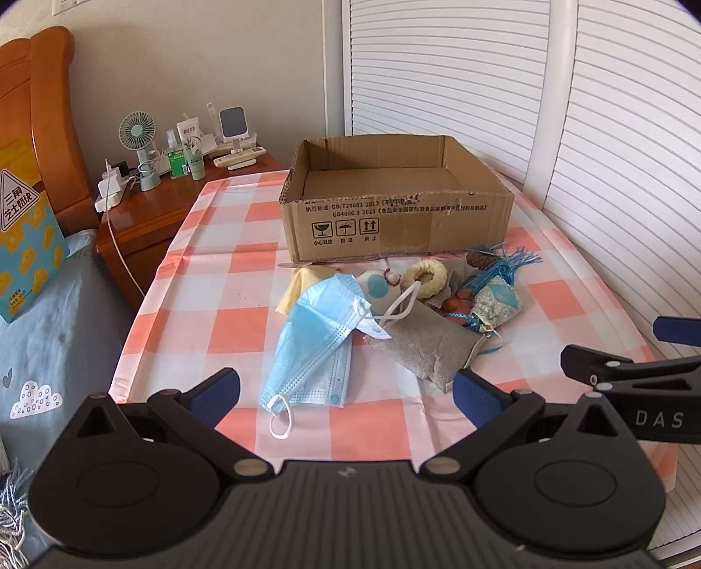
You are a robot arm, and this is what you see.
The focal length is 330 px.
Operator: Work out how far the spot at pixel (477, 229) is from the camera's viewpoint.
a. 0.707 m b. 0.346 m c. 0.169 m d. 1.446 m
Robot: b
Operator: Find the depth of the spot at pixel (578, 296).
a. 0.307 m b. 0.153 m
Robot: a
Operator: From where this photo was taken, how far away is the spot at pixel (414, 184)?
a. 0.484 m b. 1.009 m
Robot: a
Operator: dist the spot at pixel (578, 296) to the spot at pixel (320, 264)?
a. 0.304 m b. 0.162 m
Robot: a
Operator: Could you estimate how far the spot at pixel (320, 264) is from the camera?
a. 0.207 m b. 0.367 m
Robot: b
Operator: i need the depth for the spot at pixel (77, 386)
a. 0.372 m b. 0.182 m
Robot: a
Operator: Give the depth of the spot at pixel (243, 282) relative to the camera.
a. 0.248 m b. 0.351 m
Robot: b
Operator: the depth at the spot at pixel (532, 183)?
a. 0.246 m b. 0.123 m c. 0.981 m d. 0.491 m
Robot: d
